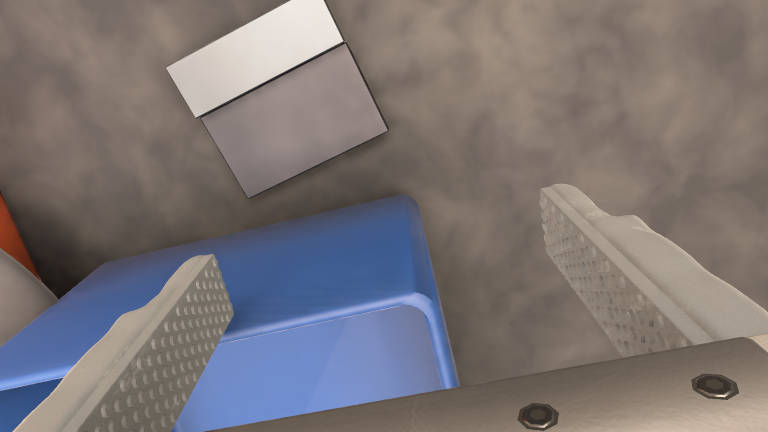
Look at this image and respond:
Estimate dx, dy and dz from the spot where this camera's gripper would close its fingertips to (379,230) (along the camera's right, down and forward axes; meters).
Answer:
(-0.001, -0.006, 0.079)

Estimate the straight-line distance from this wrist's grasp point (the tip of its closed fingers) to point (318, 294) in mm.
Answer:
40

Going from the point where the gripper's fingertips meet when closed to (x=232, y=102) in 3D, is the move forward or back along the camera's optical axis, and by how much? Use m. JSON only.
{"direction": "forward", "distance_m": 0.107}

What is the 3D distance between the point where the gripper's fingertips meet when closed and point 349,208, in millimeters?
128

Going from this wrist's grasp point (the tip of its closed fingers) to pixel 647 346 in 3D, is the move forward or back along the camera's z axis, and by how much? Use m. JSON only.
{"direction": "back", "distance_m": 0.076}

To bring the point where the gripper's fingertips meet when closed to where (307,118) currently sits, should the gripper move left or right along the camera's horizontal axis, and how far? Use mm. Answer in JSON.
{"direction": "left", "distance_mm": 40}

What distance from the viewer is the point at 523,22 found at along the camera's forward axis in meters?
0.287

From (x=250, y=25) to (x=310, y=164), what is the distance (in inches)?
3.07

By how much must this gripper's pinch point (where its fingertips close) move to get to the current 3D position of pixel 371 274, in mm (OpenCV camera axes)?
(-4, 11, 32)

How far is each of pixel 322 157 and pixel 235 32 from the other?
7.8 centimetres

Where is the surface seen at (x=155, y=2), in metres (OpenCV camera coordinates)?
(-0.120, -0.112, 0.285)

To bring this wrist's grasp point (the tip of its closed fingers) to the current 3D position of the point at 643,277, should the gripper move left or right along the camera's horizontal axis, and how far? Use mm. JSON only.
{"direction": "right", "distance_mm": 54}

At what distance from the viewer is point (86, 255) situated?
1.087 feet

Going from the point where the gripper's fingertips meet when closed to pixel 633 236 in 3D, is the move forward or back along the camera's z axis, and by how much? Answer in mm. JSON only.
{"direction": "back", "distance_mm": 57}

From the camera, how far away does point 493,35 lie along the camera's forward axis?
0.289 m

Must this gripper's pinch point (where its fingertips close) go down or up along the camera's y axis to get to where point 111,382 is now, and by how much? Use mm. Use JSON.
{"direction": "down", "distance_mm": 23}

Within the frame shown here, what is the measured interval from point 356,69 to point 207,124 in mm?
87

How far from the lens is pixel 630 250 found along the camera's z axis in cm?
12.1

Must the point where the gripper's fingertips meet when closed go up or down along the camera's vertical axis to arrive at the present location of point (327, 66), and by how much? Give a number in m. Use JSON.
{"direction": "up", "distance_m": 0.092}

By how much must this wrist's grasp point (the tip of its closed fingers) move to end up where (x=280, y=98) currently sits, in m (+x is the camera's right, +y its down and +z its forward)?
(-0.054, -0.076, 0.106)
